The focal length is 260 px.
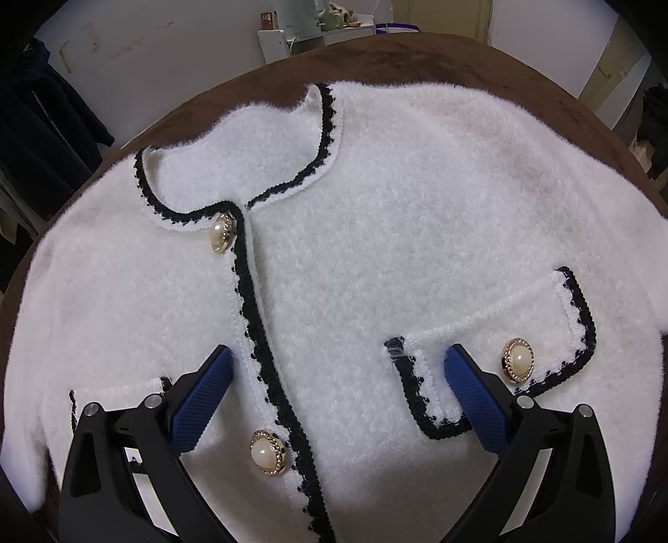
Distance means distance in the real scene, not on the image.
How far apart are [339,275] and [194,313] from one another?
0.241 ft

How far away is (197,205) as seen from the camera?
0.129m

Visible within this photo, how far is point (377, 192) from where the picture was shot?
4.73 inches

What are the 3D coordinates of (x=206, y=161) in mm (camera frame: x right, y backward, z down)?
(-85, -142, -77)

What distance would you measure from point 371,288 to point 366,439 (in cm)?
6.8

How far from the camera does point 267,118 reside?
5.80 inches

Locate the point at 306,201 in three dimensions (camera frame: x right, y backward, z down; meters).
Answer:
(-0.014, -0.121, -0.037)

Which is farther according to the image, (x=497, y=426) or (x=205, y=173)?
(x=205, y=173)

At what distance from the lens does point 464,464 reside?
0.077m

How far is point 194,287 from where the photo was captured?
0.373 feet

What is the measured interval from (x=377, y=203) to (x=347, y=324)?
2.34 inches

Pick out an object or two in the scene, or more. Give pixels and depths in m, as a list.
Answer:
- cardigan [376,251]: 0.117 m

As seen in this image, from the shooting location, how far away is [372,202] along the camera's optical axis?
0.392ft

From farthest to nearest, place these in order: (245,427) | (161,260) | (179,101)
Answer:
(179,101) > (161,260) > (245,427)

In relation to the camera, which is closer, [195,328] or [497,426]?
[497,426]

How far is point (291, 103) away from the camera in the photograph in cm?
16.3

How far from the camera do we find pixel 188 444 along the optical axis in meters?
0.063

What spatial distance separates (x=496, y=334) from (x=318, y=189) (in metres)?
0.114
